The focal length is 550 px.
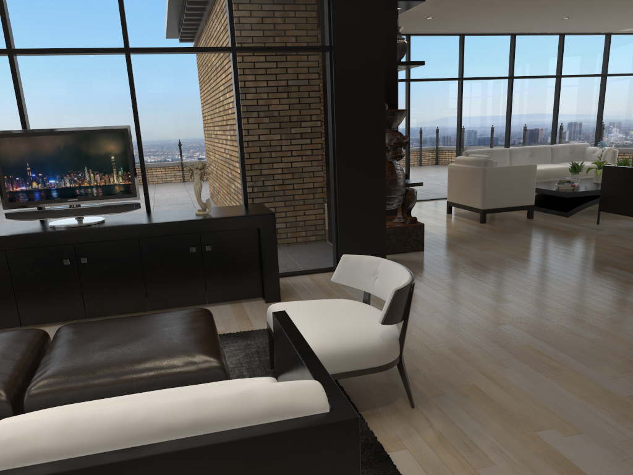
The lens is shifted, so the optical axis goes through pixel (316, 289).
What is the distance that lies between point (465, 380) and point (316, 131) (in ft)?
9.54

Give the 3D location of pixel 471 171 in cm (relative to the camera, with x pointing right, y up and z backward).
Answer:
(213, 164, -752)

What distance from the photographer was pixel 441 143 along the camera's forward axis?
31.5 ft

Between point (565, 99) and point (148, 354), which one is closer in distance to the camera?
point (148, 354)

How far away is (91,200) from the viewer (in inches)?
166

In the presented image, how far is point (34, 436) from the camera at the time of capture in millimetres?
1149

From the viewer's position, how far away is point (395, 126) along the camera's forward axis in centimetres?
584

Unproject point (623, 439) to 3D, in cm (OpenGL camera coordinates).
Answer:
(136, -66, -242)

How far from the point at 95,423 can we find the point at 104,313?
329cm

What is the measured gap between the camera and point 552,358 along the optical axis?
3.25 meters

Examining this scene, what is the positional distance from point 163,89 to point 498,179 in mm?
4627

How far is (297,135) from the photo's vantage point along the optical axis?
4973mm

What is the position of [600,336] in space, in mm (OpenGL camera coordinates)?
(1845, -301, -3545)

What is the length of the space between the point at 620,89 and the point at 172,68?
920 cm

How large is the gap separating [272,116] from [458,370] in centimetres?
291

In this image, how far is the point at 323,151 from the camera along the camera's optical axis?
16.7 ft

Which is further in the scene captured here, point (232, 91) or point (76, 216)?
point (232, 91)

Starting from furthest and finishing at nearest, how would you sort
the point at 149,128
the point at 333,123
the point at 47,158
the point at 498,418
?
the point at 333,123 → the point at 149,128 → the point at 47,158 → the point at 498,418

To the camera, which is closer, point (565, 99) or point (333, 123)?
point (333, 123)

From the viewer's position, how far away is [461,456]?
2354 millimetres

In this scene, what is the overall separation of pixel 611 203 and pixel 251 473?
6.90 m

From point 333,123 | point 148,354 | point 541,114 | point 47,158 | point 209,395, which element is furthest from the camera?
point 541,114

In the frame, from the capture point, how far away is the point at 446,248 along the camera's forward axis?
20.0 feet
